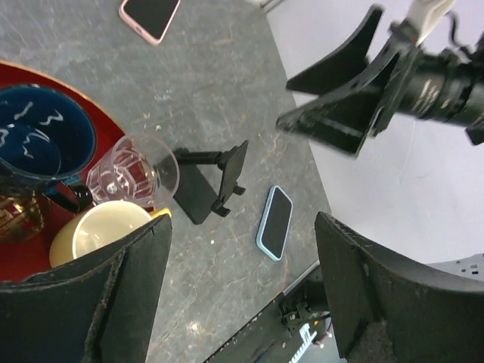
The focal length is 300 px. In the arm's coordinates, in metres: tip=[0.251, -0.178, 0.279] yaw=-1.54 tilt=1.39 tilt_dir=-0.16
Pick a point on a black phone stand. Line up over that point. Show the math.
Black phone stand: at (195, 196)
Where the gripper would land: (65, 271)
Error right in the image ≈ 0.161 m
Error up in the image ≈ 0.134 m
Image right, in the arm's axes = (cos(yaw), sin(yaw)) = (cos(-1.54), sin(-1.54)) = (0.031, -1.000)
Image up, in the arm's axes = (-sin(yaw), cos(yaw)) = (1.000, 0.031)
Move = error right · image right + error up · image up = 0.161 · (0.031, -1.000) + 0.134 · (1.000, 0.031) = (0.139, -0.157) m
New position = tip + move = (0.251, -0.178) + (0.139, -0.157) = (0.390, -0.335) m
Length of the move = √(0.139² + (-0.157)²) = 0.210 m
Lined up before the move (within 0.02 m)? 0.210 ≥ 0.02, so no
